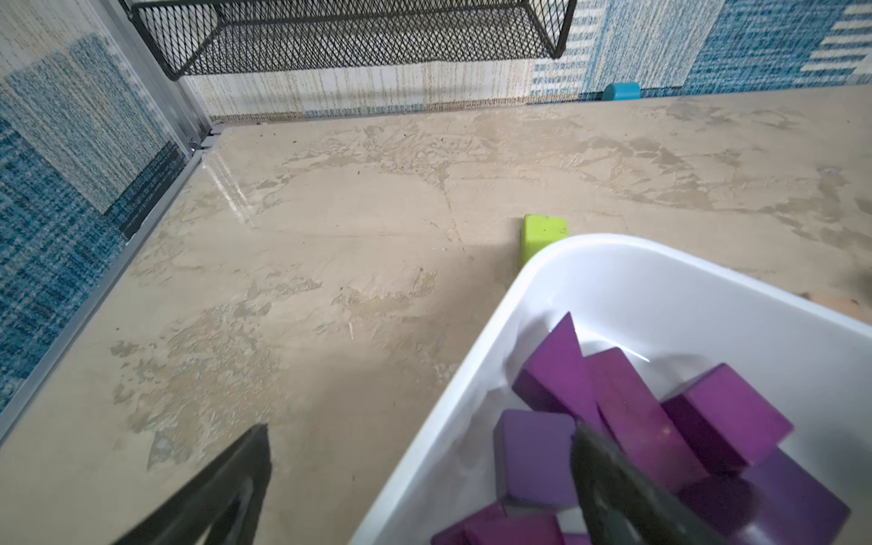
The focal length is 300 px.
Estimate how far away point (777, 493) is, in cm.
12.0
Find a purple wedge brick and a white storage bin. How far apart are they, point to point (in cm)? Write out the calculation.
Purple wedge brick: pixel (552, 383), depth ≈ 13.8 cm
White storage bin: pixel (688, 316), depth ≈ 14.1 cm
Gap across the image ≈ 7.0 cm
Depth gap = 14.1 − 13.8 = 0.3 cm
Straight-line distance = √(gap across the image² + depth gap²) = √(7.0² + 0.3²) = 7.0 cm
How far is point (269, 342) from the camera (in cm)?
19.1
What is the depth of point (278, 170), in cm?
29.9
